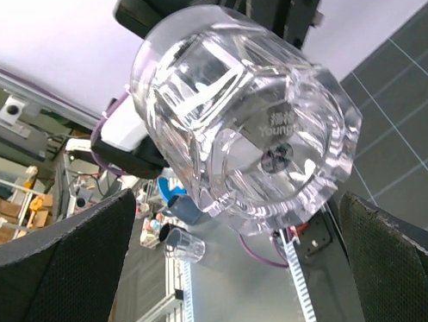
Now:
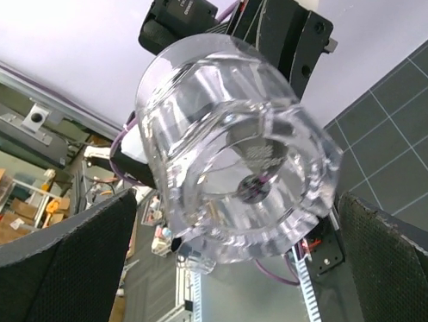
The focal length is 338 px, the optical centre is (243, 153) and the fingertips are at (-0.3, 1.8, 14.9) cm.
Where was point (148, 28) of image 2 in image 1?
[127, 3]
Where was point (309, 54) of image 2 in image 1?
[298, 27]
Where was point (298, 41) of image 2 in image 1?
[287, 13]
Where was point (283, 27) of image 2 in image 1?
out of view
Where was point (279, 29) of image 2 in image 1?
[269, 1]
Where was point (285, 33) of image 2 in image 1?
[275, 5]
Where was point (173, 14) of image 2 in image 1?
out of view
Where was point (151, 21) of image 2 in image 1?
out of view
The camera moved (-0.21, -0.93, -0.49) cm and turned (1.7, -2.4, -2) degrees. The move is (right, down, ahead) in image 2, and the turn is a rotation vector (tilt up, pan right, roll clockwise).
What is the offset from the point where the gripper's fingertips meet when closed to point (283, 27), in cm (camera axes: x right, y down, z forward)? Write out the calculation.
In image 1: out of view, so can't triangulate
Depth: about 21.8 cm
Right of the camera = (x - centre x) * depth / focal length = (283 - 243) * 21.8 / 338 = 2.6 cm
Down from the camera = (y - centre y) * depth / focal length = (27 - 153) * 21.8 / 338 = -8.1 cm
From the fingertips = (right, down, depth) - fingertips = (2.6, -8.1, 21.8) - (-0.3, 1.8, 14.9) = (2.9, -9.9, 6.9) cm
Would closing now pinch that exact spot? no
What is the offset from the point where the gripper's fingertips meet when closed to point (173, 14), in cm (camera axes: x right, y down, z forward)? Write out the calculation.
In image 1: out of view, so can't triangulate
Depth: about 27.7 cm
Right of the camera = (x - centre x) * depth / focal length = (173 - 243) * 27.7 / 338 = -5.7 cm
Down from the camera = (y - centre y) * depth / focal length = (14 - 153) * 27.7 / 338 = -11.4 cm
From the fingertips = (right, down, depth) - fingertips = (-5.7, -11.4, 27.7) - (-0.3, 1.8, 14.9) = (-5.4, -13.2, 12.8) cm
Would closing now pinch that exact spot? no
